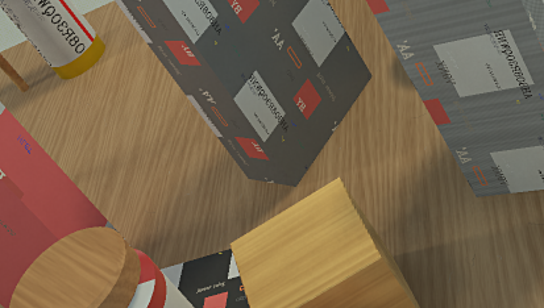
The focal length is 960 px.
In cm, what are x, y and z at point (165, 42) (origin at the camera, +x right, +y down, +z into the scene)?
(-5.8, -6.0, 52.0)

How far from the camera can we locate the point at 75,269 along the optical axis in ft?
1.297

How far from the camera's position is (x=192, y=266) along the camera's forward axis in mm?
565

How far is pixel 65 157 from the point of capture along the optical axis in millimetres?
735

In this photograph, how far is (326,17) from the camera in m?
0.573

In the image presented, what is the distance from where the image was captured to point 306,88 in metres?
0.566

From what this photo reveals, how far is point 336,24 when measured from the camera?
0.580 meters

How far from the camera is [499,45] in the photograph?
1.349 feet

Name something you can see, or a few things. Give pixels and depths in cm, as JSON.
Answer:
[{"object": "cube", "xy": [323, 273], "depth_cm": 41.7}]

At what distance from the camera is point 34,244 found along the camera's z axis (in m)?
0.545
